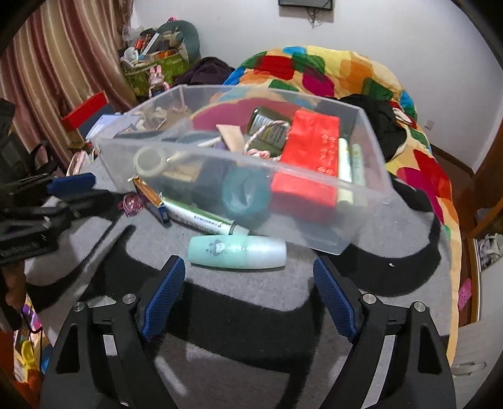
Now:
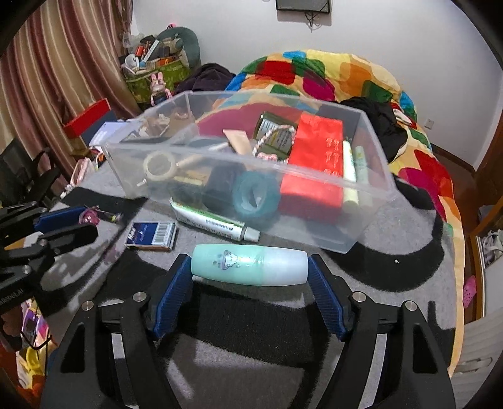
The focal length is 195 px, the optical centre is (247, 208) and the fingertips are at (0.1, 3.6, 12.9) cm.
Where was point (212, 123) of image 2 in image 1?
[207, 118]
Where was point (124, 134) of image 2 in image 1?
[118, 128]
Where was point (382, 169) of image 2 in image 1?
[378, 168]
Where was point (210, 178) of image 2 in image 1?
[200, 174]
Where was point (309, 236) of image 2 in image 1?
[300, 236]
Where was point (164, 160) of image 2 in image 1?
[154, 156]
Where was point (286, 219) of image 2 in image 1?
[276, 218]
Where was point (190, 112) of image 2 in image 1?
[184, 106]
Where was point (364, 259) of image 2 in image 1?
[357, 261]
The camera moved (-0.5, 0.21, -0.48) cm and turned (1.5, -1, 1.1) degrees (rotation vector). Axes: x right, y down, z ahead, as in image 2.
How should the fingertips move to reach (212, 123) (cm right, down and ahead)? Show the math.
Same point in image 1: (207, 118)
Lens distortion: small
With the camera's turn undone = (207, 118) rotated by (-1.5, 1, -1.1) degrees = (209, 125)
Shift in x = 209 - 212 = -3 px, too small to triangulate
Depth ≈ 27.2 cm
Right of the camera ≈ -5.2 cm
Down from the camera ≈ -12.9 cm
From the fingertips = (right, down, depth) - fingertips = (-5.2, -12.9, 27.2) - (0.1, 3.6, 12.9) = (-5.3, -16.5, 14.3) cm
Between the fingers? no
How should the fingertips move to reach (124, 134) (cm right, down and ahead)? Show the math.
Same point in image 1: (118, 128)
Lens distortion: too large to triangulate
Depth ≈ 17.3 cm
Right of the camera ≈ -13.6 cm
Down from the camera ≈ -8.2 cm
From the fingertips = (right, down, depth) - fingertips = (-13.6, -8.2, 17.3) - (0.1, 3.6, 12.9) = (-13.7, -11.8, 4.4) cm
Between the fingers? no
